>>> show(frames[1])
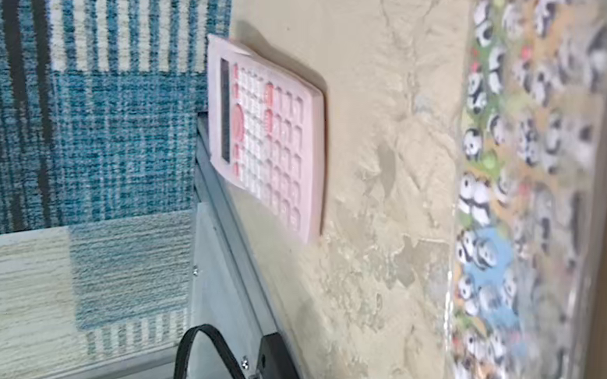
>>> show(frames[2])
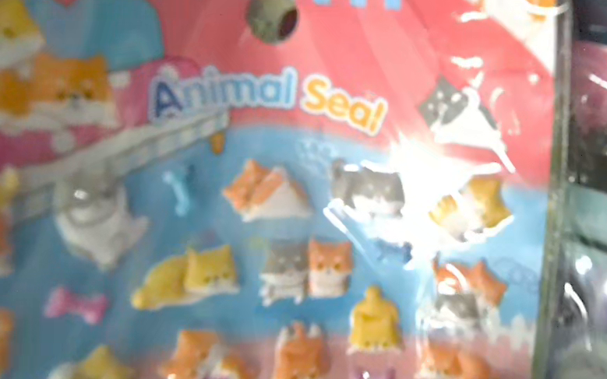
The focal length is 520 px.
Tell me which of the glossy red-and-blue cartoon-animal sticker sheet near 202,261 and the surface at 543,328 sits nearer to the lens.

surface at 543,328

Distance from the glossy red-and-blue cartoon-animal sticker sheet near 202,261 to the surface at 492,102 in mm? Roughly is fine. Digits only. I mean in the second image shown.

59

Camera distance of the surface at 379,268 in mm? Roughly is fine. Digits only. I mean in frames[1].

221

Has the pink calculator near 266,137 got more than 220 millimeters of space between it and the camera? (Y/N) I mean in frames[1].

Y

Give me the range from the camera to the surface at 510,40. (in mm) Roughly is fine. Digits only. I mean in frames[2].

83

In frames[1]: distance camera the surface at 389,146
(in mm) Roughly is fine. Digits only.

203

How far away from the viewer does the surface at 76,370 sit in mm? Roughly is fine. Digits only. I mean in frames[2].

102

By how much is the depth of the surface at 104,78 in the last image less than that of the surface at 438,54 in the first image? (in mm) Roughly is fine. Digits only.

68

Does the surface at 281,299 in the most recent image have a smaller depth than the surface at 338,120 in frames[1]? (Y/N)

Y

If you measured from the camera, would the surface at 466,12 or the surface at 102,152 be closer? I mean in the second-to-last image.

surface at 466,12

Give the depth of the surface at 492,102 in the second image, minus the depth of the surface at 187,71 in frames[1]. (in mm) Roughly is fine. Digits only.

-400

